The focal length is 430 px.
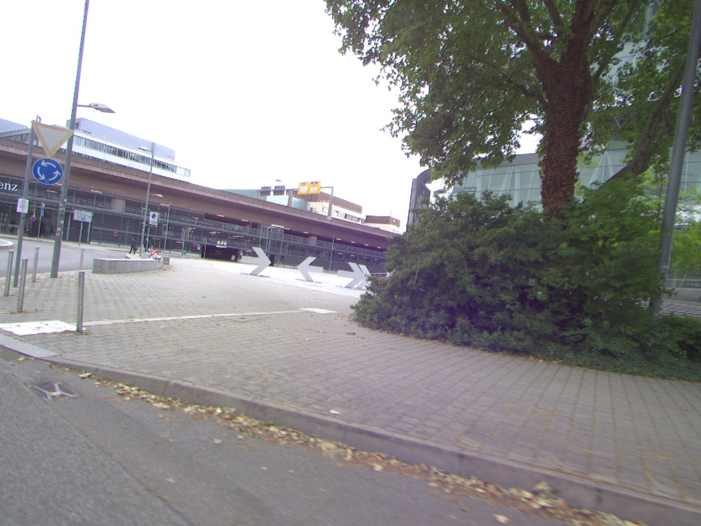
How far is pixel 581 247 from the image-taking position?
10635 mm

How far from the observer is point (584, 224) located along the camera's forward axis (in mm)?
10410

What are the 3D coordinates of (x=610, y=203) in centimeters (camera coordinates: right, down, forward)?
(606, -133, 990)

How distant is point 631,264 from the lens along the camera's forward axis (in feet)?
30.3

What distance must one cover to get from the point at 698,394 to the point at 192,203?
79975 millimetres

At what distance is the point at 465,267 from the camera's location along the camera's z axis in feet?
32.6

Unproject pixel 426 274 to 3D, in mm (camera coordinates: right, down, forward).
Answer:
(1807, 273, 10258)

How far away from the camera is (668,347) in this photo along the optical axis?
10.5 meters

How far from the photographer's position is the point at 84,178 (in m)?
66.9

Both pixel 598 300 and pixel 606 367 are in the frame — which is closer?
pixel 606 367

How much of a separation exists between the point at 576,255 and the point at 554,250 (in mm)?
715

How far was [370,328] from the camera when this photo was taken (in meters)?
10.2

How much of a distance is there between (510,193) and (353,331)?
5.13 metres

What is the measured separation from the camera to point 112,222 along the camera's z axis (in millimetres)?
68395

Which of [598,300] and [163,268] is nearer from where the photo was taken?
[598,300]

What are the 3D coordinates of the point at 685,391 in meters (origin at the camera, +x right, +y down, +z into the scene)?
(5.44, 2.01, 6.80)

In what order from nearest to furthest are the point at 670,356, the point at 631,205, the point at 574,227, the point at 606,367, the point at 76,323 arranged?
the point at 76,323 < the point at 606,367 < the point at 670,356 < the point at 631,205 < the point at 574,227

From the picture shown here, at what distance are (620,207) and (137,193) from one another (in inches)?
2955

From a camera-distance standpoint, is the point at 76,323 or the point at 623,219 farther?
the point at 623,219

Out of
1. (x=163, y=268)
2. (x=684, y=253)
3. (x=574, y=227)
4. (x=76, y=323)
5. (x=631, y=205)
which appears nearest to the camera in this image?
(x=76, y=323)

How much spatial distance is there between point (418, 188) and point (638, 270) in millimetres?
14993

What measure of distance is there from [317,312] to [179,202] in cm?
7151

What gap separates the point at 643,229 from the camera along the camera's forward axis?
9326 millimetres
